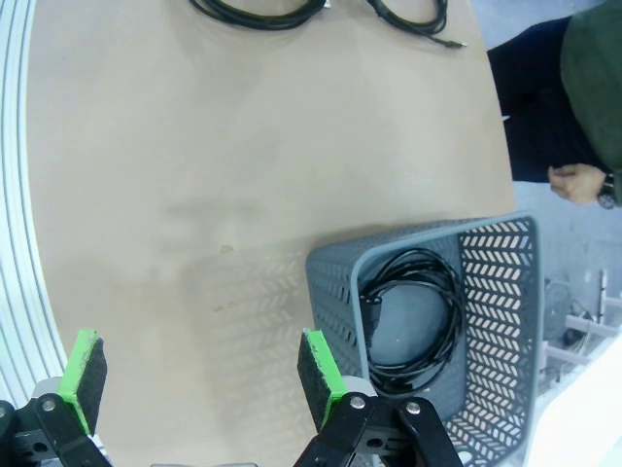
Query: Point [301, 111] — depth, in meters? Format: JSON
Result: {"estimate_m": 0.338}
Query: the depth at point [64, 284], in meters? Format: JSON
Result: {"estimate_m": 0.267}
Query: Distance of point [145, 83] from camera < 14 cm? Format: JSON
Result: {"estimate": false}
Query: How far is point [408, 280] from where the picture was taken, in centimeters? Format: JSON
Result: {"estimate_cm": 34.1}
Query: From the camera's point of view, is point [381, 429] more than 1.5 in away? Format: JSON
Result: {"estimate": true}
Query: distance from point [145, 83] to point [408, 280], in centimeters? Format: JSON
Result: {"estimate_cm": 31.5}
